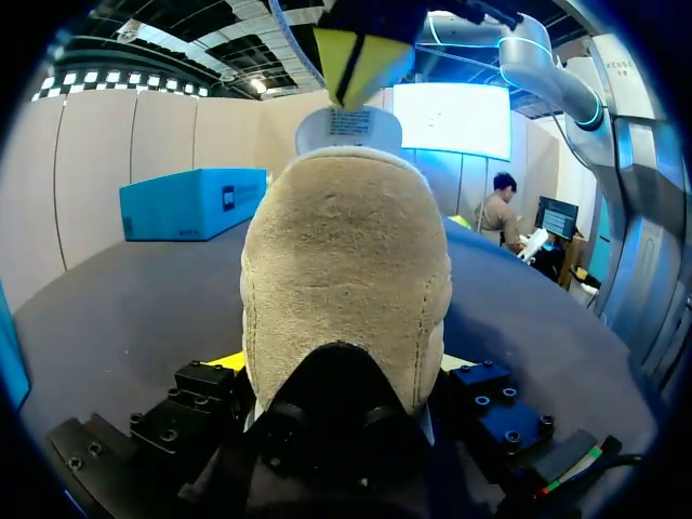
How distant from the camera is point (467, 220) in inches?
78.13

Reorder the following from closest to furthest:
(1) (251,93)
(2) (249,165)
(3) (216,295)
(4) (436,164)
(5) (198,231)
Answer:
(3) (216,295), (5) (198,231), (4) (436,164), (2) (249,165), (1) (251,93)

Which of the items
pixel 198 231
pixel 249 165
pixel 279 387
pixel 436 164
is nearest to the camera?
pixel 279 387

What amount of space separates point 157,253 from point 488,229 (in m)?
1.984

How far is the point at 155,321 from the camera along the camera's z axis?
154 millimetres

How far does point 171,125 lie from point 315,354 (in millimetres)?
2679

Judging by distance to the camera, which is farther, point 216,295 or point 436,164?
point 436,164

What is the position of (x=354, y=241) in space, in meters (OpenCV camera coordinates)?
(0.003, -0.008, 0.074)

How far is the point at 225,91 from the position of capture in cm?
314.8

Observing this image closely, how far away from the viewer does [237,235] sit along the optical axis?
0.430 meters

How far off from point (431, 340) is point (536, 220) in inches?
110.11

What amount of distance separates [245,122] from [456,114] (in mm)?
2243

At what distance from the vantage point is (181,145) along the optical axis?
67.79 inches

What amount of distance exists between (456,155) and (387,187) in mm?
2307

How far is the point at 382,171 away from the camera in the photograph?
0.072m

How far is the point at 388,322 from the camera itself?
0.075m

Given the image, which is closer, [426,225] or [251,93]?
[426,225]

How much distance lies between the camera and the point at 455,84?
1280 millimetres

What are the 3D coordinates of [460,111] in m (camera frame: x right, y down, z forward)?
(0.940, -1.238, 1.367)

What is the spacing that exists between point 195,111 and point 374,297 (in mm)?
2831

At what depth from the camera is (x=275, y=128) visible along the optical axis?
223.8 cm

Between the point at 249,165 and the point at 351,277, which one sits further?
the point at 249,165

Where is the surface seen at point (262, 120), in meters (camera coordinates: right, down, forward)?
(-0.989, -1.749, 2.245)
